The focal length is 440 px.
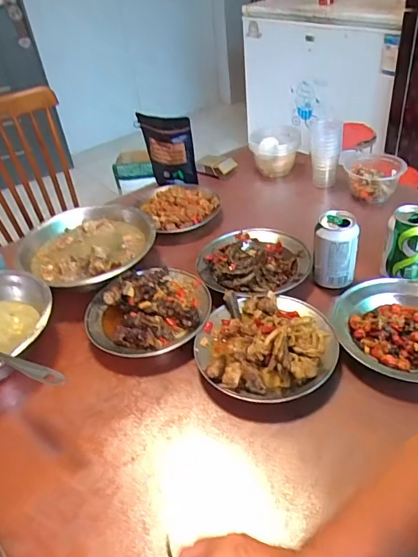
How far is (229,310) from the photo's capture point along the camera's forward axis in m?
0.659

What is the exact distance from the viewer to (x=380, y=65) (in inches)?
79.95

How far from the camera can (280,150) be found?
0.997m

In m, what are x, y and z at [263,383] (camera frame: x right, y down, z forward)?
(0.067, 0.129, 0.540)

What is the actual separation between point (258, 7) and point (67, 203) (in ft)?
4.925

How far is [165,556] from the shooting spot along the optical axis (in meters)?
0.430

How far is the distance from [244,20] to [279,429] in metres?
2.486

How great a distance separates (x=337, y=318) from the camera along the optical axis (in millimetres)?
672

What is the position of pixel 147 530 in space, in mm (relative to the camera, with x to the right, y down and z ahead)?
(-64, 260, 453)

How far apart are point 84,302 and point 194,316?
198mm

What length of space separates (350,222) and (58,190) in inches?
50.09

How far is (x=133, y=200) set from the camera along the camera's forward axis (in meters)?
1.002

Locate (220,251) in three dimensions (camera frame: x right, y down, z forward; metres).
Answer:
(0.020, -0.048, 0.790)

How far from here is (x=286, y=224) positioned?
940 millimetres

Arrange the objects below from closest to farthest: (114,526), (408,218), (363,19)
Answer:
(114,526) < (408,218) < (363,19)

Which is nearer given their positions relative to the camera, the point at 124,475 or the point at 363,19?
the point at 124,475

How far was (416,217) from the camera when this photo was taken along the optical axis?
0.657m

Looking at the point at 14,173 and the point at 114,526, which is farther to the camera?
the point at 14,173

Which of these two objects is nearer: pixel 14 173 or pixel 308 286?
pixel 308 286

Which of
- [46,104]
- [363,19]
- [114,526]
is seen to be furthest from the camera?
[363,19]

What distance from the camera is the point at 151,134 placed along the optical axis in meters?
0.946

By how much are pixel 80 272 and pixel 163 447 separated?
0.349m

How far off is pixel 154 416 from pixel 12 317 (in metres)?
0.307
